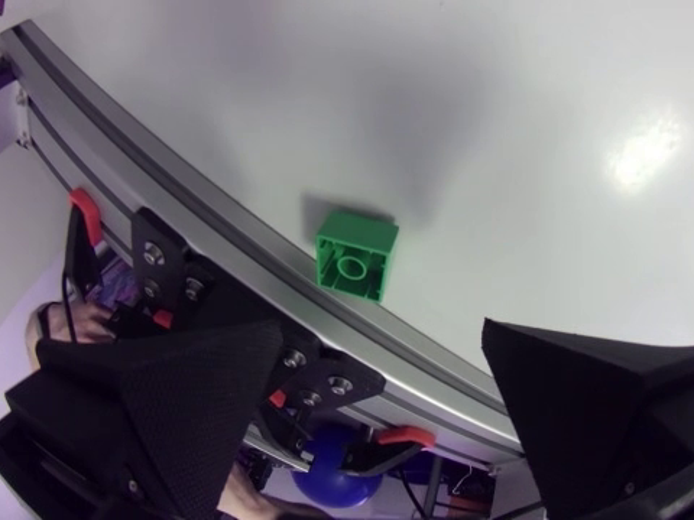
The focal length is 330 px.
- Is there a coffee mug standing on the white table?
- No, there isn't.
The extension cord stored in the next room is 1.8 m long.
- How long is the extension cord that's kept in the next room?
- 1.8 m
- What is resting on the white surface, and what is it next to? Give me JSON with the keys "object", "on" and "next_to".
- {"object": "green toy brick", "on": "white tabletop", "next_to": "the table's metal edge"}
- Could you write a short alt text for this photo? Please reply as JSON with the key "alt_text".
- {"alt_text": "A green toy brick lying near the edge of a white tabletop, seen between two dark gripper fingers"}
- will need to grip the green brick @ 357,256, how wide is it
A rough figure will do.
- around 3 cm
